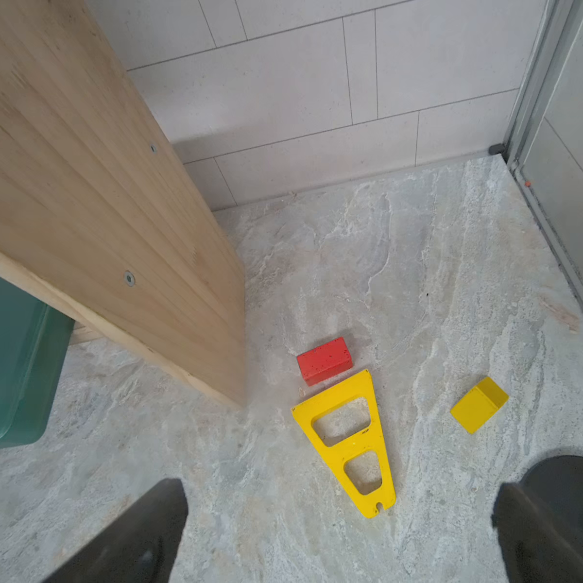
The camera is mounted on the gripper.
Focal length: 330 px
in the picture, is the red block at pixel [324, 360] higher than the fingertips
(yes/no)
Yes

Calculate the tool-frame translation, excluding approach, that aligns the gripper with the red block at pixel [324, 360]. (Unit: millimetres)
17 millimetres to the left, 126 millimetres down

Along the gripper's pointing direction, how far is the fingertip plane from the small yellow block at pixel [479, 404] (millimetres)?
196 millimetres

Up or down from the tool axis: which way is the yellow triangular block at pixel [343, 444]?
Down

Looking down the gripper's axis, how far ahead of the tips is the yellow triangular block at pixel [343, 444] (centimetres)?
18.5 centimetres

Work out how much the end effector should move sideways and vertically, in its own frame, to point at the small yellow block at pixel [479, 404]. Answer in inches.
5.6 inches to the right, 5.6 inches down

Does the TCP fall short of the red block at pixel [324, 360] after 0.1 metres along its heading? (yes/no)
Yes

